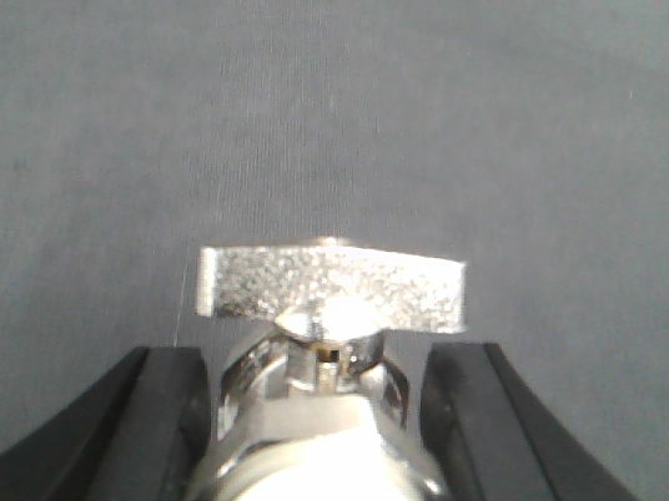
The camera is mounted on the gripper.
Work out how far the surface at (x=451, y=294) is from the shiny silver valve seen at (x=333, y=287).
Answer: 2.4 centimetres
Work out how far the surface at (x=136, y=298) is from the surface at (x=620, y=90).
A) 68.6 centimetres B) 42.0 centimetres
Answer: B
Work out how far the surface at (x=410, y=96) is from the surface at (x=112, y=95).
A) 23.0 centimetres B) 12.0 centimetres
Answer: A
